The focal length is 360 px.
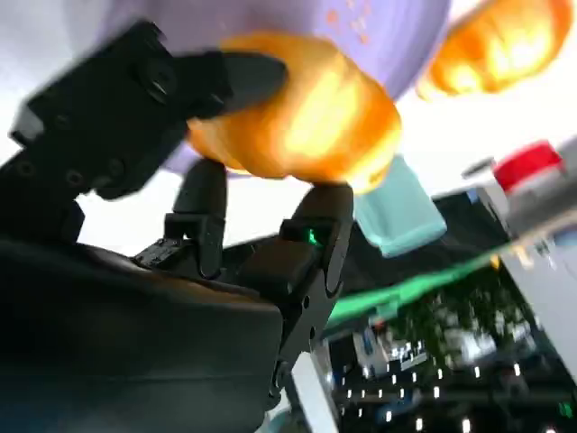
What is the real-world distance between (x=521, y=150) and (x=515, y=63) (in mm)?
378

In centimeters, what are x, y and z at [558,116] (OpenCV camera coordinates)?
(37.2, -14.3, 48.3)

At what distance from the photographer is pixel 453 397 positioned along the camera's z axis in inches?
163.61

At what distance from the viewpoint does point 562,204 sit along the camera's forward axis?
1705mm

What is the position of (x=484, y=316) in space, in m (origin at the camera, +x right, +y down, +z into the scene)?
(1.917, 0.943, 3.433)

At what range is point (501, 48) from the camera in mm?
234

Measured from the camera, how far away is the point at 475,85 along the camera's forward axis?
0.261 meters

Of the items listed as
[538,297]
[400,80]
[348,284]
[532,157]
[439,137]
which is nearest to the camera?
[400,80]

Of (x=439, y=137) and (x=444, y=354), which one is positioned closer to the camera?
(x=439, y=137)

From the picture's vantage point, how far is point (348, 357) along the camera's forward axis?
299.2 centimetres

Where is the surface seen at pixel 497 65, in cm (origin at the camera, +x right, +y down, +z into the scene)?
(14.5, -10.8, 24.3)

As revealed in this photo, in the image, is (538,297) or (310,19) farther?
(538,297)

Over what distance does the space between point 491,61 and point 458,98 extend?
0.343 feet

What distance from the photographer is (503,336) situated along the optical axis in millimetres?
3442

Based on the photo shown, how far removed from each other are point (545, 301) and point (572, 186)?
0.683m

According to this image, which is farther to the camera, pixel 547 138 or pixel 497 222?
pixel 497 222

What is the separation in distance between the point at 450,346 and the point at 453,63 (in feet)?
12.673

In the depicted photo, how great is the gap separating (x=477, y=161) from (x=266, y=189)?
1.154ft

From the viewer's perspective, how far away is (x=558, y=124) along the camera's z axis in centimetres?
51.0

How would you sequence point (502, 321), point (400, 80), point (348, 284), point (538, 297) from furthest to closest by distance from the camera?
point (502, 321)
point (538, 297)
point (348, 284)
point (400, 80)

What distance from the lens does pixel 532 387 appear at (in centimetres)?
383.2

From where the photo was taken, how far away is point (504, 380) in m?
3.963

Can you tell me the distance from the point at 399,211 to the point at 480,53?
17.7cm
